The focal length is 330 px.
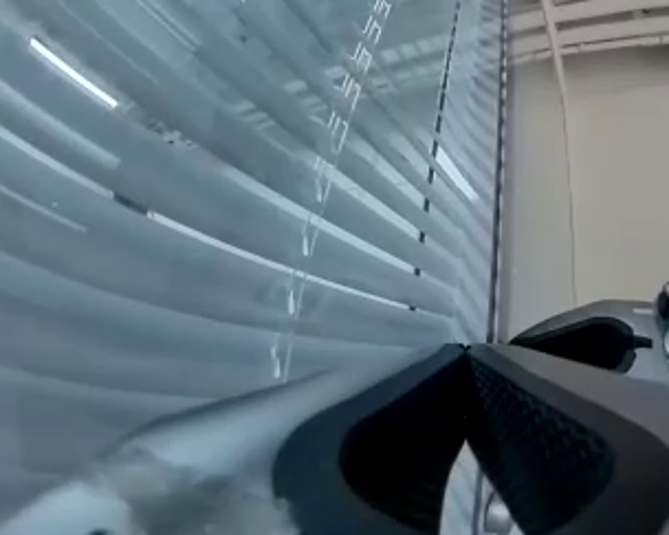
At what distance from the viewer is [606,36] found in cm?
91.9

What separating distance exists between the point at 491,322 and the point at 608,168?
148.6cm

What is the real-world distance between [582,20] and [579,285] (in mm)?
1265

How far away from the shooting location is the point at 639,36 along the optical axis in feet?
2.753

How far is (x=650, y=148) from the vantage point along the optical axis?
0.992m

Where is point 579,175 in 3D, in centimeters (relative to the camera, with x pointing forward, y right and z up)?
(120.0, 111.1, 38.0)

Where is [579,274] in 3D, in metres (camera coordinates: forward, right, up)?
(1.153, 0.993, -0.084)

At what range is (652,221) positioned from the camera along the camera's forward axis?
3.192 ft

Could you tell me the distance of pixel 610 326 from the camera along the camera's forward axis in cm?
18.4

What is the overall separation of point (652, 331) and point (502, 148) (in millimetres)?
195

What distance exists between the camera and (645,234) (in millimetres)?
988

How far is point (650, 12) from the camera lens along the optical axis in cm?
74.0

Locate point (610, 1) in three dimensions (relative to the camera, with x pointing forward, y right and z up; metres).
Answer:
(0.780, 1.145, 1.130)

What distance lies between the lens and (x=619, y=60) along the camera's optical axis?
1107mm

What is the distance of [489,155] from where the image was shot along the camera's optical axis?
252 mm

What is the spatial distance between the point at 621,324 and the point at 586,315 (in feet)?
0.088
